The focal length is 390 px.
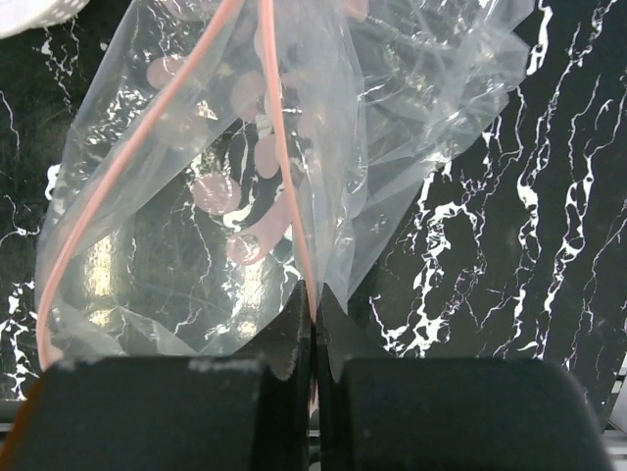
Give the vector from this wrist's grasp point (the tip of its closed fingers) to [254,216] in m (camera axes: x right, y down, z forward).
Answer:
(-0.050, -0.038, 0.165)

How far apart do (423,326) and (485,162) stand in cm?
16.1

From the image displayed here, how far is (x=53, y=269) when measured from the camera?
296 millimetres

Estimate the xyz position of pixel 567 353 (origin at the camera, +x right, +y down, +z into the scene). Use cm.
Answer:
(26.9, 12.2, 40.8)

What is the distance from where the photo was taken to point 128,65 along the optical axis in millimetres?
272

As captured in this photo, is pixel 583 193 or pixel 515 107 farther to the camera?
pixel 583 193

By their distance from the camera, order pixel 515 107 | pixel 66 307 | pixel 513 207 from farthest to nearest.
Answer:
1. pixel 513 207
2. pixel 515 107
3. pixel 66 307

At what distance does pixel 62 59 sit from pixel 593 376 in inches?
22.85

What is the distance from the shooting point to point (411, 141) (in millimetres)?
323

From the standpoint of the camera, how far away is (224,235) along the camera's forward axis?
314mm

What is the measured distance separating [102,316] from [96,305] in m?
0.010

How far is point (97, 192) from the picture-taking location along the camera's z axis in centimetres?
28.7

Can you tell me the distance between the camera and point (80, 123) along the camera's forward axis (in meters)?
0.275

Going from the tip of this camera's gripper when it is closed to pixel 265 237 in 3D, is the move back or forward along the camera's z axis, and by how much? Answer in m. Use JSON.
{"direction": "forward", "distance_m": 0.171}

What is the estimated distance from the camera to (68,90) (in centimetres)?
26.8

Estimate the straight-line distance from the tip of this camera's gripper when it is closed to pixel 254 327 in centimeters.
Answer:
20.5

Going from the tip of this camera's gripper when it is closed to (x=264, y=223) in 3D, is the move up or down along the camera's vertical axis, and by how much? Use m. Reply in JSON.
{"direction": "up", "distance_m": 0.033}

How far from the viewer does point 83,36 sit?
0.859ft

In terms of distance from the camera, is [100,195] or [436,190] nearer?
[100,195]

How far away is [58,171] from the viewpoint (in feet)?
0.921

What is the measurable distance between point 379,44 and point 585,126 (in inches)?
8.02

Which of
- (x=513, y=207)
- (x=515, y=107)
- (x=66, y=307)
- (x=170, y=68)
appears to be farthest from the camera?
(x=513, y=207)

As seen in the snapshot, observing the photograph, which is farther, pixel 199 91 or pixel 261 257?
pixel 261 257

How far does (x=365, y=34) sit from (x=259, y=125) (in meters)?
0.109

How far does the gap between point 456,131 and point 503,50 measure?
2.92 inches

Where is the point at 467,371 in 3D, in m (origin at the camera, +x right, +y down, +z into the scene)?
(0.013, 0.012, 0.034)

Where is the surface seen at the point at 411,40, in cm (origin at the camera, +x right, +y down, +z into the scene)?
(7.5, -15.7, 30.2)
